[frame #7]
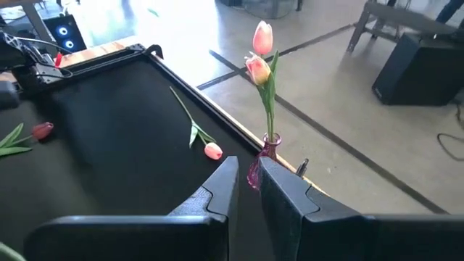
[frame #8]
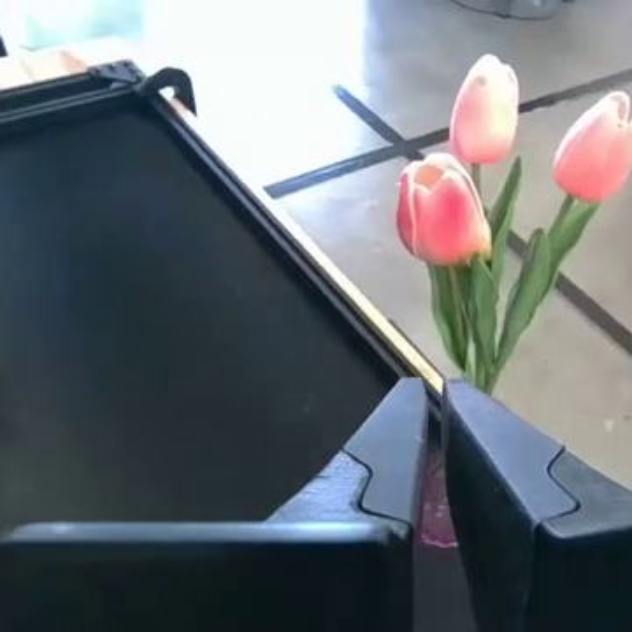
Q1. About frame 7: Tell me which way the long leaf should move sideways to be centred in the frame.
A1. right

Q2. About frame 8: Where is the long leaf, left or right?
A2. right

